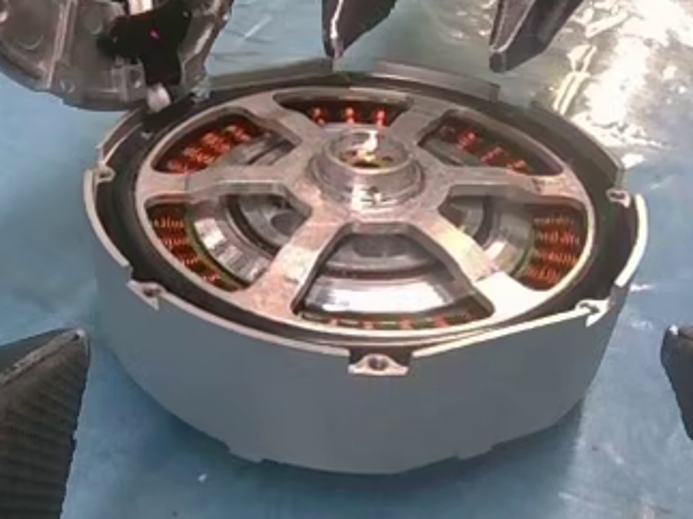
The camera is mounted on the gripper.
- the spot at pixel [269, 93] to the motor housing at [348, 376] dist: 7.9 cm
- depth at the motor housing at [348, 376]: 11.2 cm
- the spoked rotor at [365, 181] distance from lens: 14.3 cm
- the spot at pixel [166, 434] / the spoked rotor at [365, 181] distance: 5.5 cm
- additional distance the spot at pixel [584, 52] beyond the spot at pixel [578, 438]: 12.8 cm
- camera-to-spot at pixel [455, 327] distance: 12.2 cm
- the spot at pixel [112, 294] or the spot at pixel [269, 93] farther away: the spot at pixel [269, 93]
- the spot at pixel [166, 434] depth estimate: 14.3 cm
